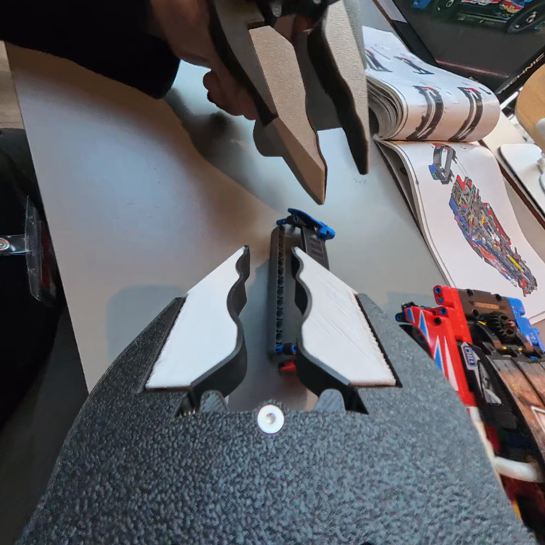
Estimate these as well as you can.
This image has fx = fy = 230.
Q: How far off is the spot at pixel (539,345) from whoever took this picture?
a. 3.8 inches
b. 7.1 inches
A: b
Q: closer one? the spot at pixel (35,149) / the spot at pixel (386,214)
a. the spot at pixel (386,214)
b. the spot at pixel (35,149)
A: b
Q: How far does the spot at pixel (408,104) lie from the point of view of this shot?
a. 5.6 inches
b. 10.0 inches
A: b
Q: Tell me the depth offset from the spot at pixel (303,344) to the spot at pixel (304,52).
a. 6.0 inches
b. 10.8 inches
c. 19.6 inches
d. 3.3 inches
A: d
Q: how far away is the spot at pixel (265,288) from the camera in this shot
a. 1.9 inches
b. 3.6 inches
c. 7.0 inches
A: c
